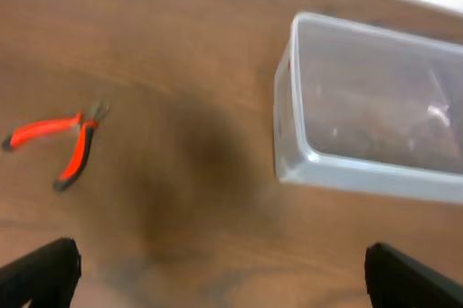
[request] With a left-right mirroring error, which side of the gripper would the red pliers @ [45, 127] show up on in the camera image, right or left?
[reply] right
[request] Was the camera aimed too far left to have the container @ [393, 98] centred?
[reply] yes
